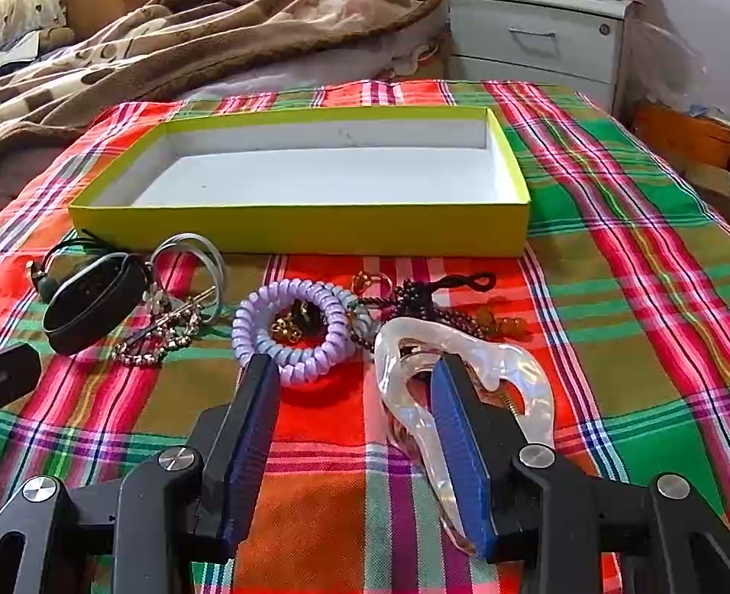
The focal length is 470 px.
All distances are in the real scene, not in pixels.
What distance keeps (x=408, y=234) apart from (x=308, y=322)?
7.2 cm

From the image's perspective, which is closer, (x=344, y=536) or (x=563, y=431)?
(x=344, y=536)

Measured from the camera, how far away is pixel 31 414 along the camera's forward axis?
172 millimetres

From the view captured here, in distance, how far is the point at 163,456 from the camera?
0.08m

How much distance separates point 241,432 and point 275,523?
71 mm

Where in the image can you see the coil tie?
(291, 330)

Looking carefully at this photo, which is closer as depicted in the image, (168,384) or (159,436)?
(159,436)

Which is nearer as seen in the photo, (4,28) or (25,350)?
(25,350)

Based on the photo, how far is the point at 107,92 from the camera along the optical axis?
22.11 inches

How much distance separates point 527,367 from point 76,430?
7.04 inches

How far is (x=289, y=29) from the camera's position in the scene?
73.3 cm

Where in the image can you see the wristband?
(88,307)

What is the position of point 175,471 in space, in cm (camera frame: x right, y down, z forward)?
(-3.3, 3.2, 7.5)

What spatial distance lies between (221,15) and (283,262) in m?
1.13

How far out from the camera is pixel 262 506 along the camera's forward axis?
0.15 metres

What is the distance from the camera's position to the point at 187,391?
18.8 centimetres

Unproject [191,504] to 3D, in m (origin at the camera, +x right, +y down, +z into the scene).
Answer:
(-0.030, 0.037, 0.073)

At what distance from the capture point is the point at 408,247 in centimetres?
24.7

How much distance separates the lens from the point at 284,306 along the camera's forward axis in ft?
0.69
